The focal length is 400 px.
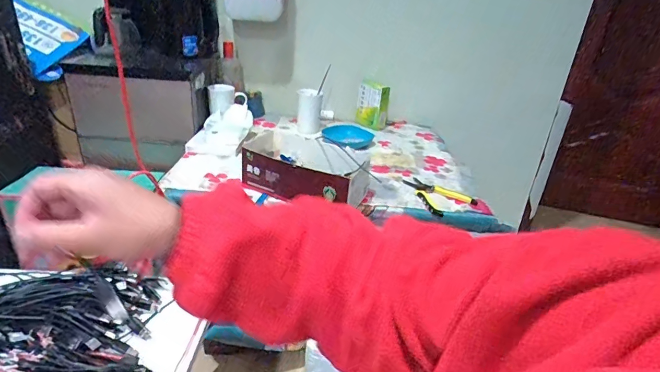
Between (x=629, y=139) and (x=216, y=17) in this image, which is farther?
(x=629, y=139)

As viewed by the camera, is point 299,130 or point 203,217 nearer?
point 203,217

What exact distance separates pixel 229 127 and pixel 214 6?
1.199ft

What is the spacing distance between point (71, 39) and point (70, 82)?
0.21 m

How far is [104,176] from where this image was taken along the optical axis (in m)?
0.31

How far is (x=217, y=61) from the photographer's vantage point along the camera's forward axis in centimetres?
117.8

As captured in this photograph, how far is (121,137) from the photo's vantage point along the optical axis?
1.05 meters

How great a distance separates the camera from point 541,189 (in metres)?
1.84

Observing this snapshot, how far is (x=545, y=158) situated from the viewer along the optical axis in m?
1.69

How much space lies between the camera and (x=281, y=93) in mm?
1259

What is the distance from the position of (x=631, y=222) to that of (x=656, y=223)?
0.09 meters

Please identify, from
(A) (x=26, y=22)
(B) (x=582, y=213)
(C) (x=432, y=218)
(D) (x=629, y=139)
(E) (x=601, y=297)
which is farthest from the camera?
(B) (x=582, y=213)

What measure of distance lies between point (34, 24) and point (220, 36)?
485 mm

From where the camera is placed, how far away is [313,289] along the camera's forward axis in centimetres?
36.3

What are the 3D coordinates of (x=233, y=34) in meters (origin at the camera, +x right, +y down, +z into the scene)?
(-0.281, -0.440, 1.158)

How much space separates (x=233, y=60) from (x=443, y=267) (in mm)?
1040

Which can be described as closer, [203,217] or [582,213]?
[203,217]

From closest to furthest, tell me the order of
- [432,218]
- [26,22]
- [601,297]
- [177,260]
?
1. [601,297]
2. [177,260]
3. [432,218]
4. [26,22]

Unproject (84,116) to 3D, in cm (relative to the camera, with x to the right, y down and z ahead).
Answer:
(-62.7, -17.7, 102.2)

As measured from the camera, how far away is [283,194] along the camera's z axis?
32.84 inches

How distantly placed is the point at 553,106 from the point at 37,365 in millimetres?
1516

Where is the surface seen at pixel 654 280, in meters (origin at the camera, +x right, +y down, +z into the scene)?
(0.173, 0.051, 0.213)

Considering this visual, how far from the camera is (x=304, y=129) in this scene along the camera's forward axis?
3.859ft
